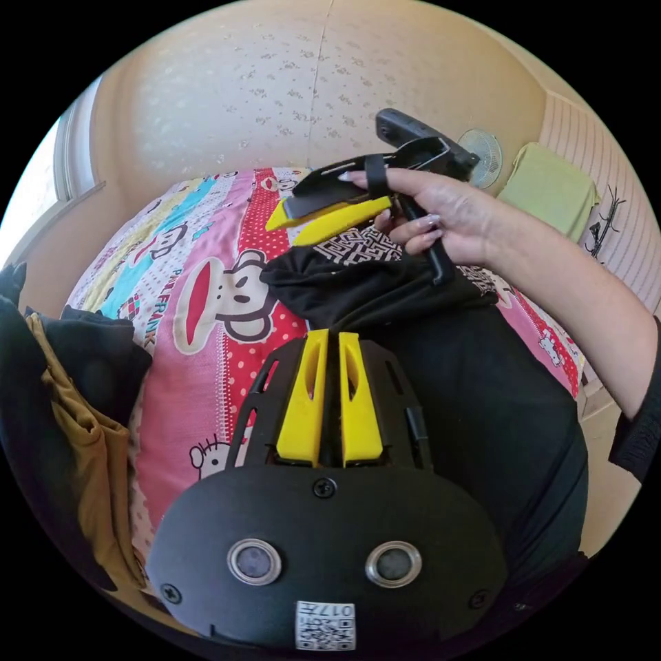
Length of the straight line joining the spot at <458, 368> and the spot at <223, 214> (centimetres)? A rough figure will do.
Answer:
My estimate is 66 cm.
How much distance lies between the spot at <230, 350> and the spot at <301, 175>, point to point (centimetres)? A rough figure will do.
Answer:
Best guess: 105 cm.
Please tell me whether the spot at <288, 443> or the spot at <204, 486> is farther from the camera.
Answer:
The spot at <288, 443> is the farther one.
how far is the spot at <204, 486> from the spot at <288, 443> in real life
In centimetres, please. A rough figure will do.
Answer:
Estimated: 3 cm.
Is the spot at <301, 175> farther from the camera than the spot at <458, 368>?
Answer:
Yep
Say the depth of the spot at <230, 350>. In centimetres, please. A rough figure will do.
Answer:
The spot at <230, 350> sits about 21 cm away.
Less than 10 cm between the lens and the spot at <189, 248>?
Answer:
Nope
